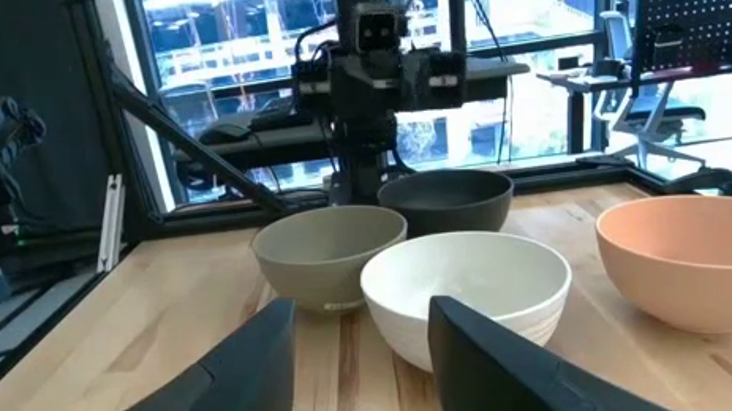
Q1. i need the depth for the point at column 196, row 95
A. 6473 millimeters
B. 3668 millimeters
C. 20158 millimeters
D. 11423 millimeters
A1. B. 3668 millimeters

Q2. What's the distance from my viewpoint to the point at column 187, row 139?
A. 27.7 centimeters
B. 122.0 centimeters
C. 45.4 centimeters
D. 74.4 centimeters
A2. D. 74.4 centimeters

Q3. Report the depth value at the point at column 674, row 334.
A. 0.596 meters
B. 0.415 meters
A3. B. 0.415 meters

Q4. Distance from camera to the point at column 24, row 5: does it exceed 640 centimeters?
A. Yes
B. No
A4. B. No

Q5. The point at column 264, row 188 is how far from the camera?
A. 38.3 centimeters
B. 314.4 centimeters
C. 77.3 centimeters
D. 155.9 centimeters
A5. C. 77.3 centimeters

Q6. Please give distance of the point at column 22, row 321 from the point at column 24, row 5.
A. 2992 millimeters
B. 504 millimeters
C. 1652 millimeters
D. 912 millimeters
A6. A. 2992 millimeters

